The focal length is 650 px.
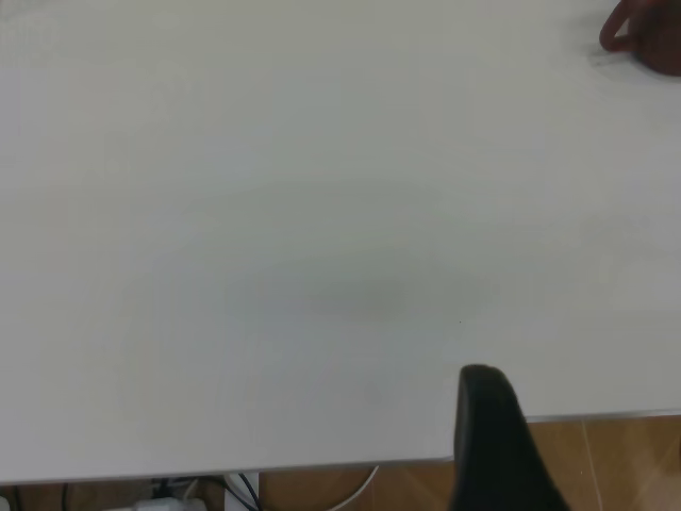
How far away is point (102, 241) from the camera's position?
52.6 cm

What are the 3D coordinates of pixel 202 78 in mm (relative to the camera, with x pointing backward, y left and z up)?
(-599, 132, 169)

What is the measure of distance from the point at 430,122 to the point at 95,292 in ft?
1.021

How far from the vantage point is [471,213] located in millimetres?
530

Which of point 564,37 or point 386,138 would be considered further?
point 564,37

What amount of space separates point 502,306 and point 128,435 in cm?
28.6

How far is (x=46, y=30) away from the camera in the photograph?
62.9cm

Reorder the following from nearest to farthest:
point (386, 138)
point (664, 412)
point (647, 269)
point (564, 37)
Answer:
1. point (664, 412)
2. point (647, 269)
3. point (386, 138)
4. point (564, 37)

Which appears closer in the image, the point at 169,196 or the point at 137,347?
the point at 137,347

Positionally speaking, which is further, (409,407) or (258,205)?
(258,205)

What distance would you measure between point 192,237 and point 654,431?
1.207 metres

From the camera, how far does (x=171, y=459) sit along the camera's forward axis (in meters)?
0.449

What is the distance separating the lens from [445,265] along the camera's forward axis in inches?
20.08

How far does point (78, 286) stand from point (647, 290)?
1.427 ft

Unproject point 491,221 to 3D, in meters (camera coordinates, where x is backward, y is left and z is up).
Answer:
(-0.526, -0.116, 0.033)

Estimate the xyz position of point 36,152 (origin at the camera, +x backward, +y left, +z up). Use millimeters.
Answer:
(-564, 266, 95)

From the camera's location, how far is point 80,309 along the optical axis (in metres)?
0.500

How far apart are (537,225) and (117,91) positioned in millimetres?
387

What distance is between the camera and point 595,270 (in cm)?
50.5

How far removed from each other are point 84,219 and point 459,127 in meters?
0.324

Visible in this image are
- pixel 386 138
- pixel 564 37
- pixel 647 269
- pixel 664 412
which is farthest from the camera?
pixel 564 37

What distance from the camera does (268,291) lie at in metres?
0.504

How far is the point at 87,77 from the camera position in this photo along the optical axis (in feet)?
1.972
